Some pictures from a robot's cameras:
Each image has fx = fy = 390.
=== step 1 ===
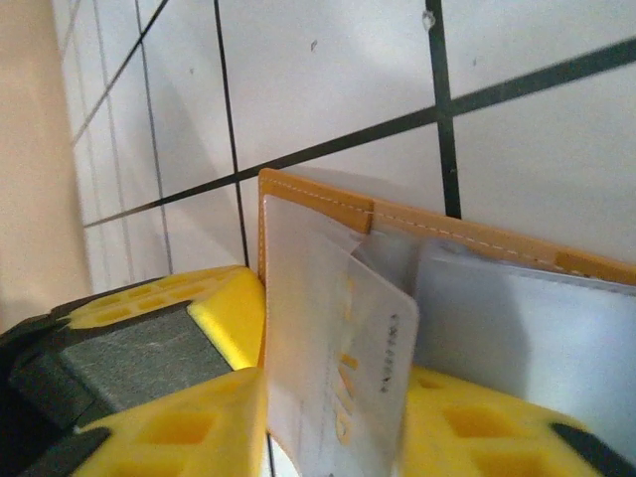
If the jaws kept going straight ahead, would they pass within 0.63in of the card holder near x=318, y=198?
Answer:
No
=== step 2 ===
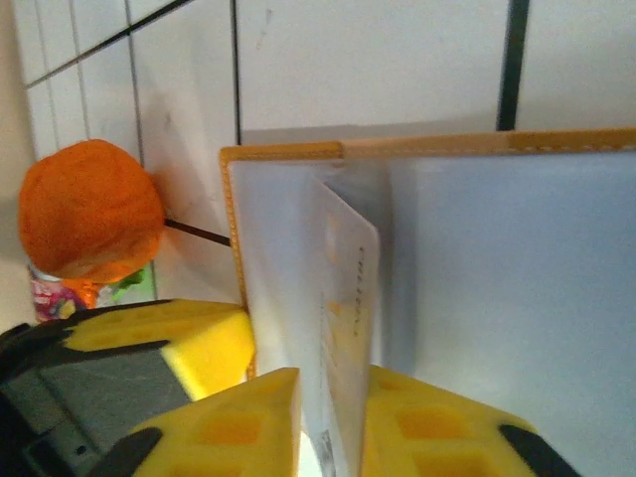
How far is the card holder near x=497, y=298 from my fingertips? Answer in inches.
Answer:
1.7
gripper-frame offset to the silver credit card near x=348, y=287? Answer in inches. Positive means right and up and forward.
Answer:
(0.2, 1.0, 0.1)
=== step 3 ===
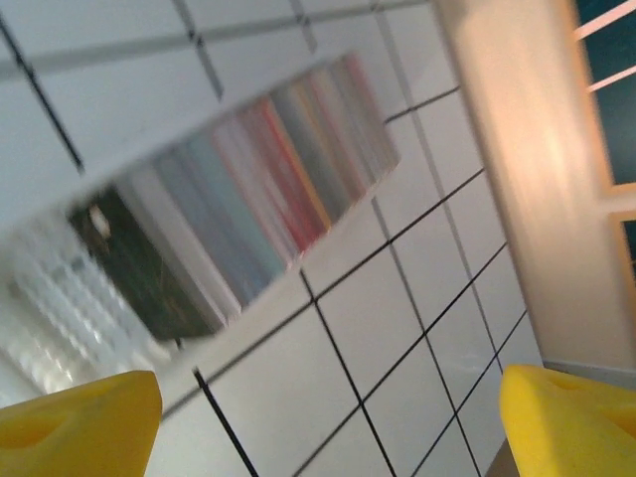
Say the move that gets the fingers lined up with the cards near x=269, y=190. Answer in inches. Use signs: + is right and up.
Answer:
(-1.1, 0.1)
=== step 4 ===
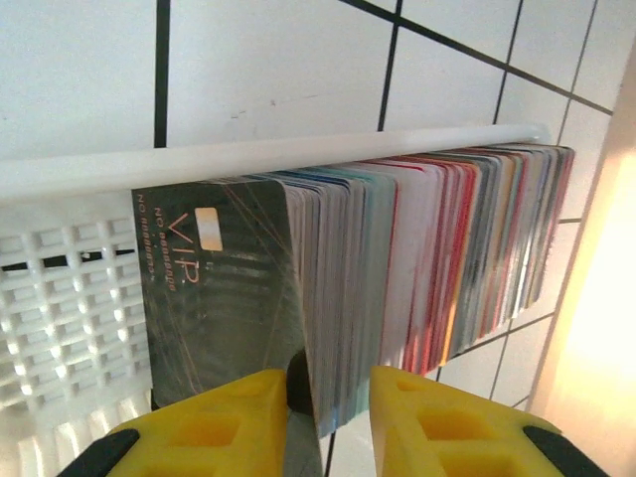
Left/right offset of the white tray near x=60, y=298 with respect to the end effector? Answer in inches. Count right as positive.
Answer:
-3.2
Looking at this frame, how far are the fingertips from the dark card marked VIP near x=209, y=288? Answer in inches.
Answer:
1.6
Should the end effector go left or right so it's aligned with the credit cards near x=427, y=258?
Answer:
right
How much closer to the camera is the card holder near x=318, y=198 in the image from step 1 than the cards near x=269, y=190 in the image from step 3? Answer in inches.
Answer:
3.7
